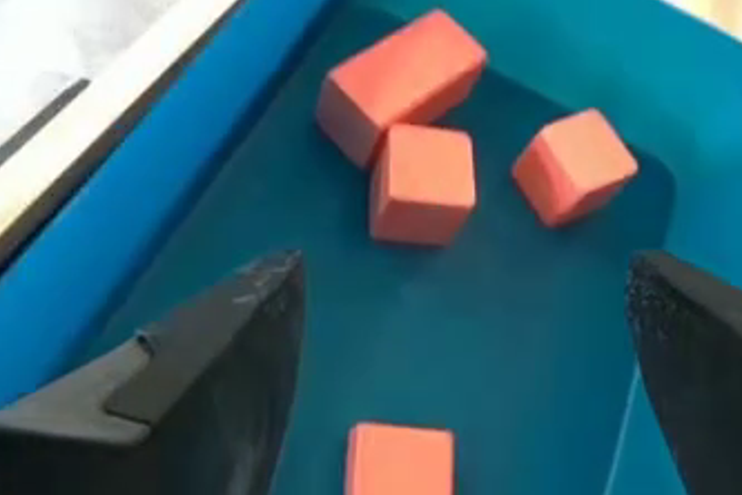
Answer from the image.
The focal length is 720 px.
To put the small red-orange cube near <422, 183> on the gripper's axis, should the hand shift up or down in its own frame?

Down

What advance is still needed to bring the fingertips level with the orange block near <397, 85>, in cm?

Approx. 15.5 cm

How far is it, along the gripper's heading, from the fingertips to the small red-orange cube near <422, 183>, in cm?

Approx. 12.5 cm

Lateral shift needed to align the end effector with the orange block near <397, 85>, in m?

0.017 m to the left

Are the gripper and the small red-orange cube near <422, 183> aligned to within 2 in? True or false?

True

